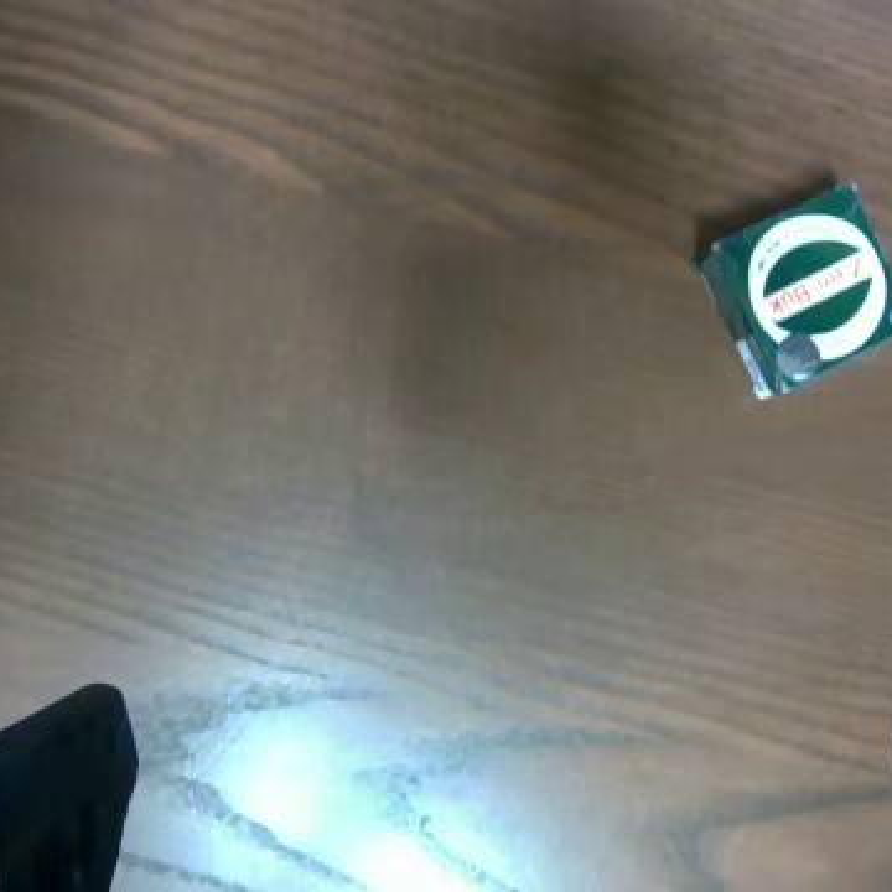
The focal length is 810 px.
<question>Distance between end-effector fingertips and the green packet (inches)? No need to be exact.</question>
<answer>approx. 10 inches</answer>
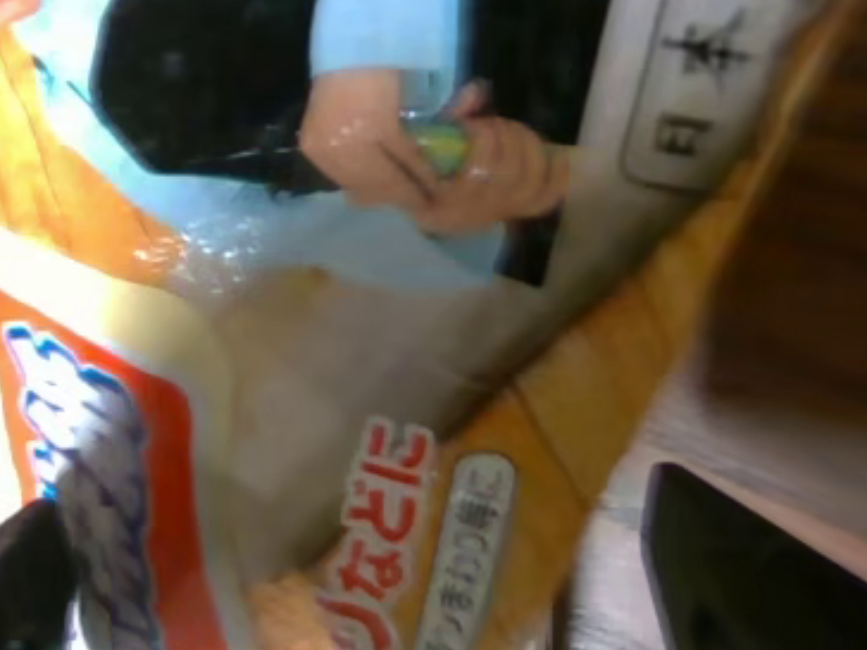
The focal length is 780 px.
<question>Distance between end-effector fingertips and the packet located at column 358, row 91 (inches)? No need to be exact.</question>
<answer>approx. 2 inches</answer>
